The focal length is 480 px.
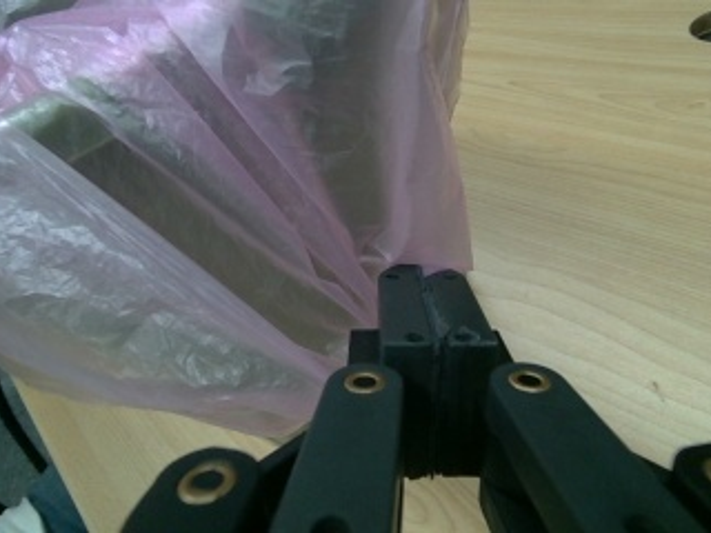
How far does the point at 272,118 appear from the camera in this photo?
3.79 inches

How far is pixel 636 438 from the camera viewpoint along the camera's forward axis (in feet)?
0.64

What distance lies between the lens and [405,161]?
0.11 m

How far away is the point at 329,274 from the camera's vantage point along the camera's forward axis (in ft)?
0.44

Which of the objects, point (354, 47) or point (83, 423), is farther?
point (83, 423)

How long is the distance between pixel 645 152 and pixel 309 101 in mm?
274

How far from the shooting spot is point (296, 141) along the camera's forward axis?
10.1cm

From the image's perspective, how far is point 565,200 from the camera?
0.29 meters

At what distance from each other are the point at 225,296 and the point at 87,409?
25.7 cm

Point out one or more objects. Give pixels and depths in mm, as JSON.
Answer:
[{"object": "bag", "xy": [132, 209], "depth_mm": 101}]

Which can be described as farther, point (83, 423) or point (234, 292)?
point (83, 423)

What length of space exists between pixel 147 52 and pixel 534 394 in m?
0.09

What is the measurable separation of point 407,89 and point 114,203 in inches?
2.51

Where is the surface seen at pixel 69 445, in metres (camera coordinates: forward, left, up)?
(0.307, 0.177, -0.111)

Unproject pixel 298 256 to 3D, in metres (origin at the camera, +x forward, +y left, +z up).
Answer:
(0.124, 0.014, 0.003)

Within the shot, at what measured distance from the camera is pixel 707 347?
207mm

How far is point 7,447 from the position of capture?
4.071 ft

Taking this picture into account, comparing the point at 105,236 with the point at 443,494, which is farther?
the point at 443,494
